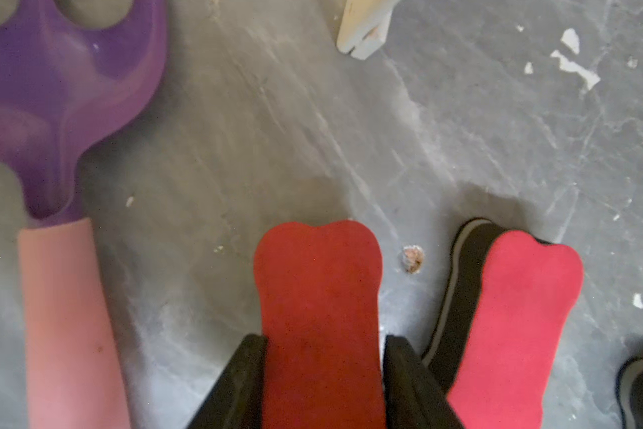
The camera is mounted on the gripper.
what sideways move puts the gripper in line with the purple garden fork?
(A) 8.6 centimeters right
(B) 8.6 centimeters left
(B)
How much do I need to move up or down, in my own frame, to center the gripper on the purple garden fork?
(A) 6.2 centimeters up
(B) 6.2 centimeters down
(A)
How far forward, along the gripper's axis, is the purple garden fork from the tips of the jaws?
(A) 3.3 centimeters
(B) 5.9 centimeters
(A)
